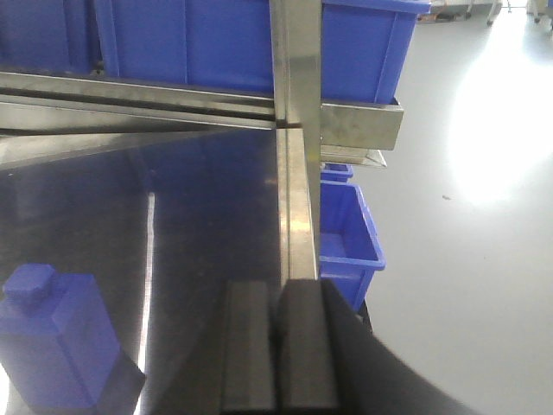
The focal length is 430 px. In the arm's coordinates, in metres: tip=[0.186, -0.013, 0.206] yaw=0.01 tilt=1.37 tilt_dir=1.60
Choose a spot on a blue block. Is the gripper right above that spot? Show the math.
Blue block: at (60, 349)
Where the gripper would land: (277, 301)
Gap right in the picture ≈ -0.112 m
Gap up in the picture ≈ 0.056 m (measured in the arm's xy plane; from this camera angle, the point appears below the landing spot)
Picture right, in the arm's axes = (cos(yaw), sin(yaw)) = (cos(0.01), sin(0.01)) = (1.000, 0.010)
Picture up, in the arm's axes = (-sin(yaw), cos(yaw)) = (-0.010, 1.000)
Move = gap right * picture right + gap up * picture up = -0.112 * (1.000, 0.010) + 0.056 * (-0.010, 1.000) = (-0.113, 0.055) m
Goal = tip + move = (0.186, -0.013) + (-0.113, 0.055) = (0.073, 0.042) m
Distance to move = sqrt((-0.113)^2 + 0.055^2) = 0.126 m
Lined up (within 0.02 m)? 0.126 >= 0.02, so no
